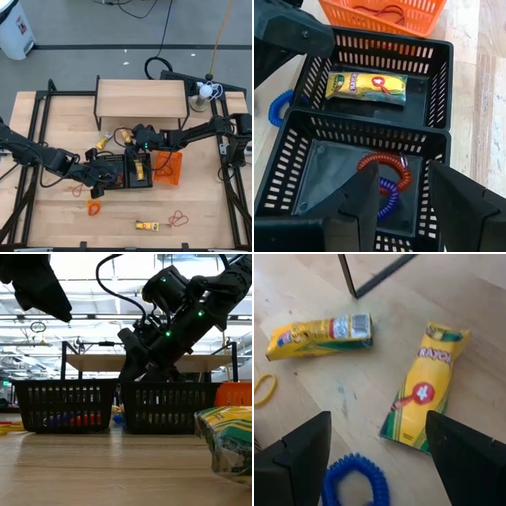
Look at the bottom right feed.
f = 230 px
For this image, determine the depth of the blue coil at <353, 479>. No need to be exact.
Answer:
0.15 metres.
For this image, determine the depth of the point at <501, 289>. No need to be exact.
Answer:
0.21 metres.
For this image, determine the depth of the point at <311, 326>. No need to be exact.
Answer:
0.19 metres.
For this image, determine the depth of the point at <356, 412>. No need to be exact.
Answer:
0.18 metres.
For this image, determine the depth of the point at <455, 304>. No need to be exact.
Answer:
0.21 metres.
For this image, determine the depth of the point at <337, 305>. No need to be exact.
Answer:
0.24 metres.
